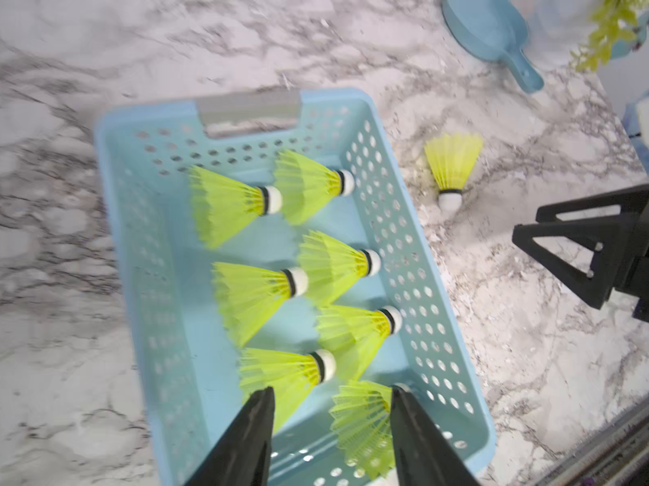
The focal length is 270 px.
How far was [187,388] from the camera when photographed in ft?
0.676

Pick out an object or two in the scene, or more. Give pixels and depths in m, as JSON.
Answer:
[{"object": "light blue storage box", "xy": [139, 236], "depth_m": 0.195}, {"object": "near-end shuttlecock", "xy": [362, 425], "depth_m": 0.231}]

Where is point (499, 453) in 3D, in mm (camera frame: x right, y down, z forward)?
(183, 207, 278)

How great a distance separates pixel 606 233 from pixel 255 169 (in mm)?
292

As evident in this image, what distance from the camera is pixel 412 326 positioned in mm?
258

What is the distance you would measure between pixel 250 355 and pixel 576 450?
0.379m

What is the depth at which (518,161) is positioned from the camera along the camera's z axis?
0.391 metres

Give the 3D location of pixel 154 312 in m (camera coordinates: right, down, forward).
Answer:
(-0.114, 0.044, 0.185)

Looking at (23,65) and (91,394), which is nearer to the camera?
(91,394)

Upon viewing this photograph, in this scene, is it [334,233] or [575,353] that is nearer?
[334,233]

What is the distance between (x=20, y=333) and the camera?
21.2 centimetres

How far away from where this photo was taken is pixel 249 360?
0.775 feet

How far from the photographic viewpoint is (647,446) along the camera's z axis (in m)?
0.318

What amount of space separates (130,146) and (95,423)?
19.9 centimetres

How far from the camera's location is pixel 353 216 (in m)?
0.304

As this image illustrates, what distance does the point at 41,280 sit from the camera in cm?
22.3

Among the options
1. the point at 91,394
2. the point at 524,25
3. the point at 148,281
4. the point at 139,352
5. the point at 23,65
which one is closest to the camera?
the point at 139,352

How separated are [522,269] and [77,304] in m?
0.471
